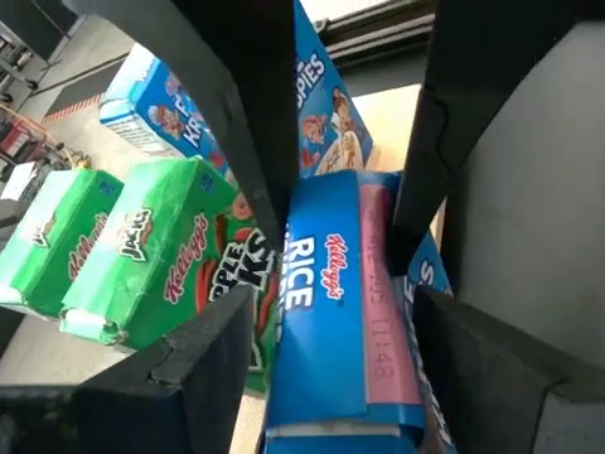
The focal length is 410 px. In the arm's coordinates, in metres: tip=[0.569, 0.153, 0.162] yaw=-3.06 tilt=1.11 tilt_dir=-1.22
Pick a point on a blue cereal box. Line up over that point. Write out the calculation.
Blue cereal box: pixel (334, 134)
Spot straight below the gripper: (335, 302)
Error right in the image ≈ -0.016 m
Error up in the image ≈ 0.145 m
Image right, in the arm's axes = (cos(yaw), sin(yaw)) = (cos(-3.06), sin(-3.06)) = (-0.997, -0.082)
Image up, in the arm's axes = (-sin(yaw), cos(yaw)) = (0.082, -0.997)
Move = error right × image right + error up × image up = -0.016 × (-0.997, -0.082) + 0.145 × (0.082, -0.997) = (0.028, -0.143) m
Goal = tip + move = (0.569, 0.153) + (0.028, -0.143) = (0.597, 0.010) m
Length of the move = √(0.028² + (-0.143)²) = 0.146 m
Lined up already (within 0.02 m)? 0.146 ≥ 0.02, so no
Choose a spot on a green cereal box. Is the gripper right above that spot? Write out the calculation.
Green cereal box: pixel (34, 271)
Spot straight below the gripper: (335, 302)
Error right in the image ≈ -0.137 m
Error up in the image ≈ 0.046 m
Image right, in the arm's axes = (cos(yaw), sin(yaw)) = (cos(-3.06), sin(-3.06)) = (-0.997, -0.082)
Image up, in the arm's axes = (-sin(yaw), cos(yaw)) = (0.082, -0.997)
Move = error right × image right + error up × image up = -0.137 × (-0.997, -0.082) + 0.046 × (0.082, -0.997) = (0.140, -0.035) m
Goal = tip + move = (0.569, 0.153) + (0.140, -0.035) = (0.709, 0.118) m
Length of the move = √(0.140² + (-0.035)²) = 0.144 m
Lined up (within 0.02 m)? 0.144 ≥ 0.02, so no
